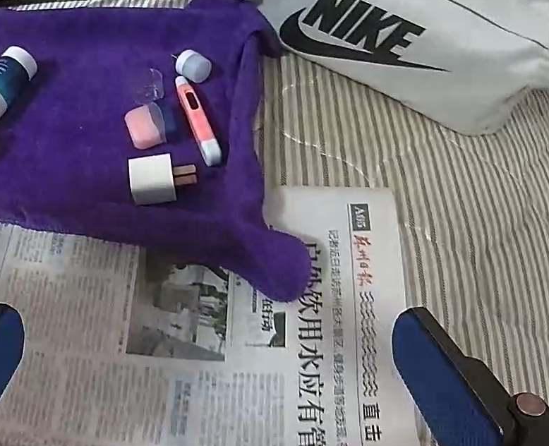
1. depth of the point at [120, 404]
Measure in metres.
0.230 m
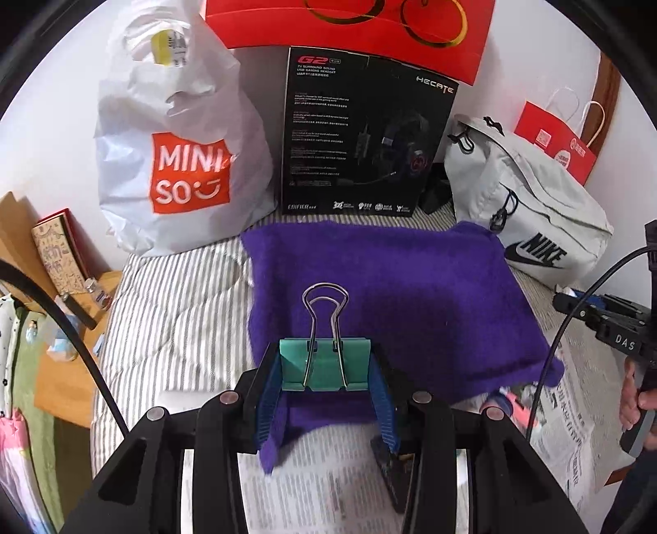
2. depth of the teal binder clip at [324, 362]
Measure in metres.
0.105 m
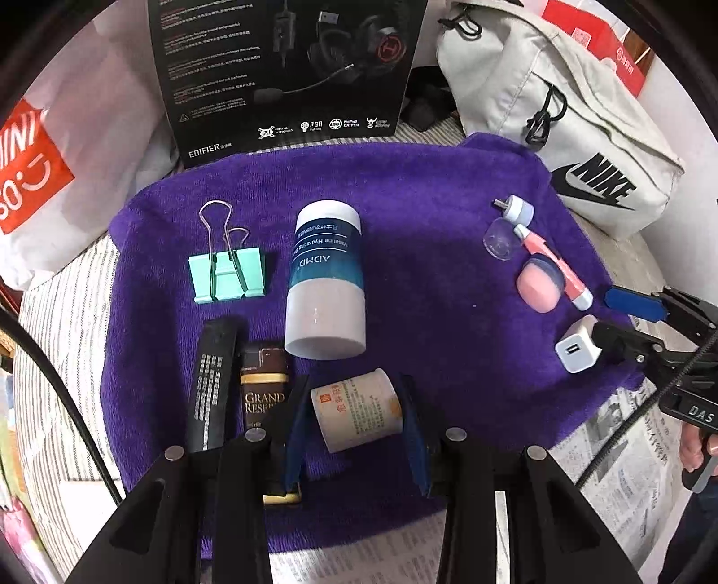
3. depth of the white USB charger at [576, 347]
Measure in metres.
0.136 m
